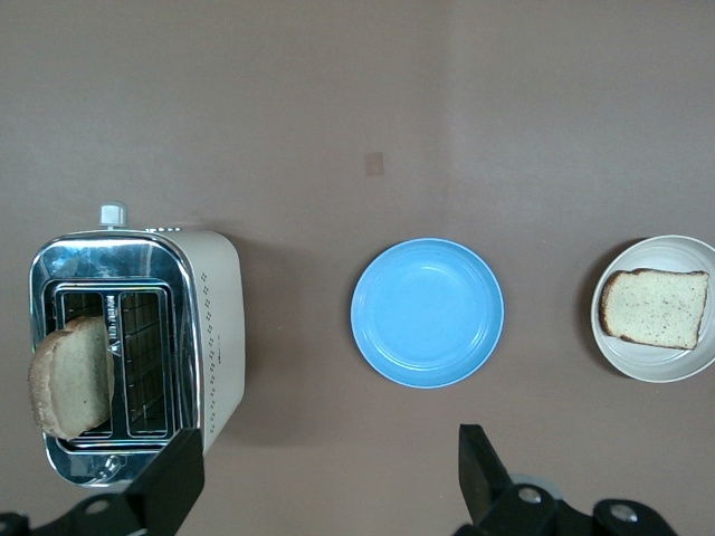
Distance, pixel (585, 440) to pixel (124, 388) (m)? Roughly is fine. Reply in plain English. Straight line: 0.59 m.
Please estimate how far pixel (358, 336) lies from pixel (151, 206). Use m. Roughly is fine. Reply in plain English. About 0.32 m.
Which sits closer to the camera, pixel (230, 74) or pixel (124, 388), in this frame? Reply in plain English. That's pixel (124, 388).
